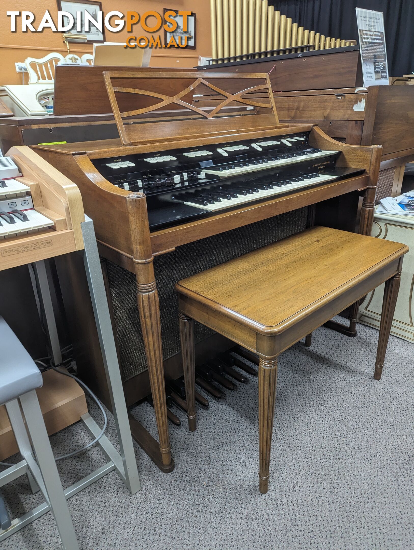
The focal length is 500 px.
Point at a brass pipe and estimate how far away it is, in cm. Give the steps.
Position in the image: (270, 27)
Edges: (269, 54), (271, 5)
Span in the image = √((271 - 269)² + (54 - 5)²) = 49 px
Physical span ≈ 34.0 cm
Distance from the camera = focal length × physical span / span in the image = 500 × 34.0 / 49 = 346.9 cm
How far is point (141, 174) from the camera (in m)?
1.80
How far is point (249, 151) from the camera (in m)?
2.14
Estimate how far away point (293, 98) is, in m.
2.70
